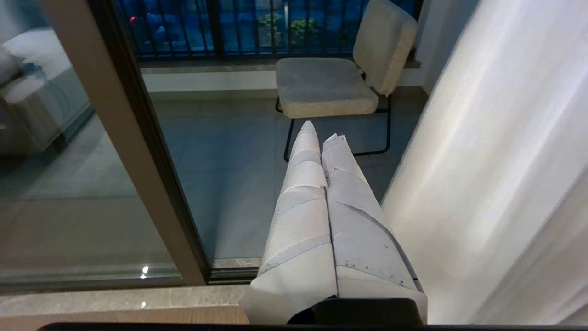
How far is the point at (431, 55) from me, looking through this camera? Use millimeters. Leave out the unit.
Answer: 2533
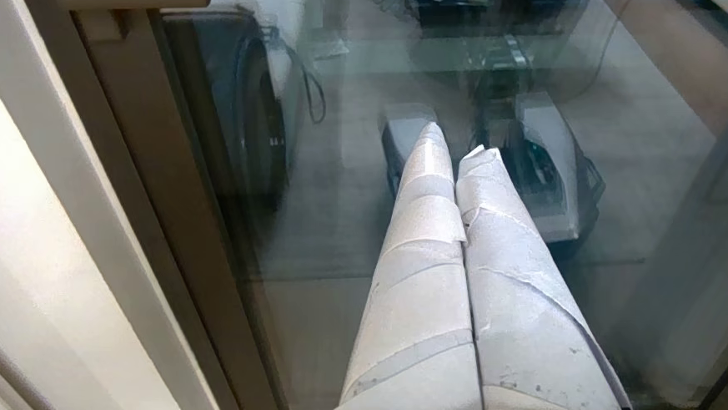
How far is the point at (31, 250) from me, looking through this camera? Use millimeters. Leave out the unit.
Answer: 556
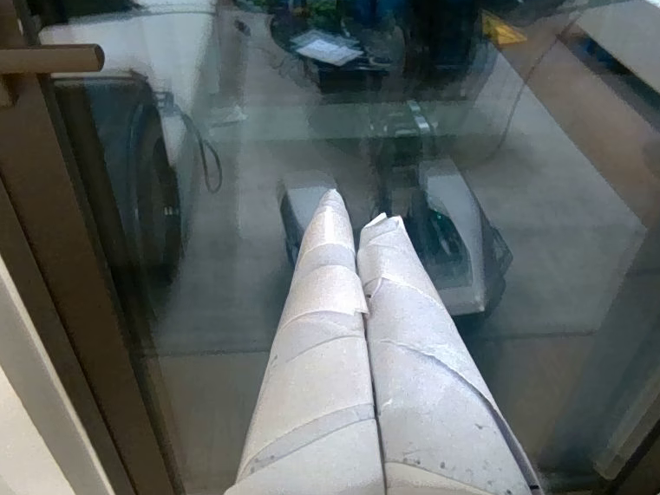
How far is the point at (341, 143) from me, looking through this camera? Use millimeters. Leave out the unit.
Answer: 627
